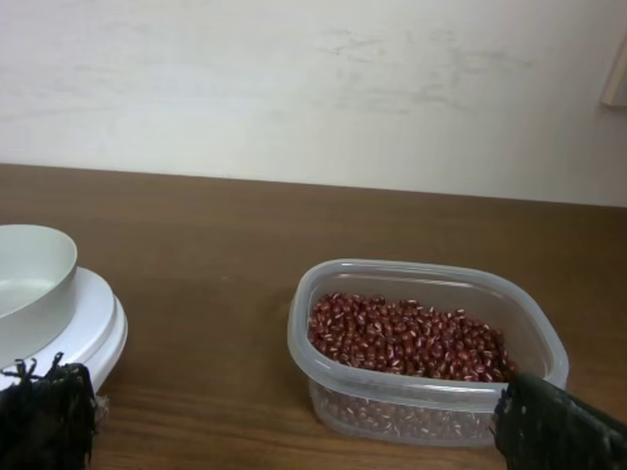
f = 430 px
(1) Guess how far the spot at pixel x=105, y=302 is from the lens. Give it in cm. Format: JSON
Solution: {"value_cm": 31.3}
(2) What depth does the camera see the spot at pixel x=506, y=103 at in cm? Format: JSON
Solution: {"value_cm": 55.3}
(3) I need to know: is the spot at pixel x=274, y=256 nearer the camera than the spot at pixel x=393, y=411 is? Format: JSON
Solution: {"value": false}
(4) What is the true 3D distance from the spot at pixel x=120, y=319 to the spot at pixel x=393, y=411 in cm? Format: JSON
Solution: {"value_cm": 20.9}
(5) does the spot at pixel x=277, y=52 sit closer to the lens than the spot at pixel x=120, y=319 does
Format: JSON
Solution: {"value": false}
